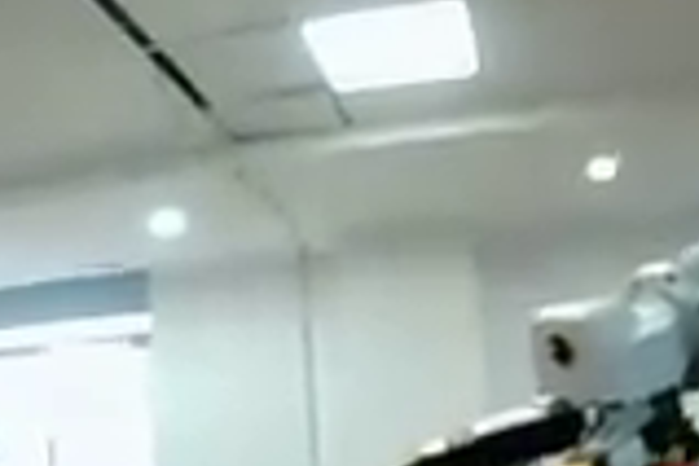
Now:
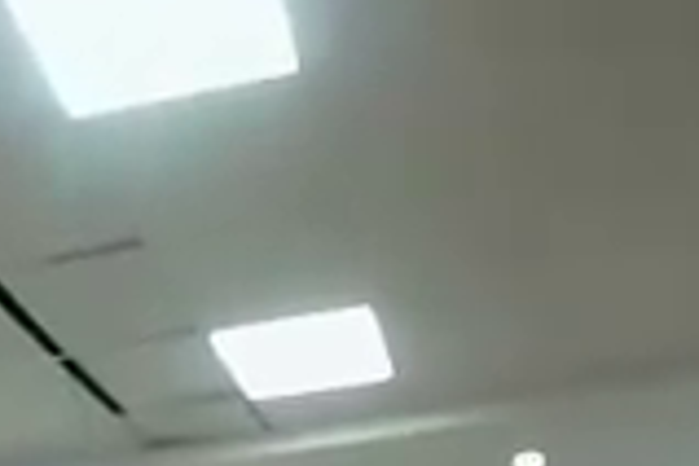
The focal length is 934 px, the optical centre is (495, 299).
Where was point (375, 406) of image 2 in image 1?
[459, 102]
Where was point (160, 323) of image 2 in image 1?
[253, 13]
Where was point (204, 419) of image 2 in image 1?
[287, 113]
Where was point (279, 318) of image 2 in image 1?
[371, 9]
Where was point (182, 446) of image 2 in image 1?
[263, 140]
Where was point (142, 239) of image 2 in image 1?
out of view
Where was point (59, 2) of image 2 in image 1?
out of view
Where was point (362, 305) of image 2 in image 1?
out of view
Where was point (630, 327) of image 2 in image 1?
out of view
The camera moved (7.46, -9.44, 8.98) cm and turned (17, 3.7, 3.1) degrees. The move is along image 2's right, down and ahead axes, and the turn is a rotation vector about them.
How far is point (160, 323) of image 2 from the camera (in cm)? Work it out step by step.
Match in image 1: (253, 13)
Lens distortion: too large to triangulate
Depth ≈ 307.6 cm
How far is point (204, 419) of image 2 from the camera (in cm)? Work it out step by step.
Match in image 1: (287, 113)
Lens distortion: too large to triangulate
Depth ≈ 382.4 cm
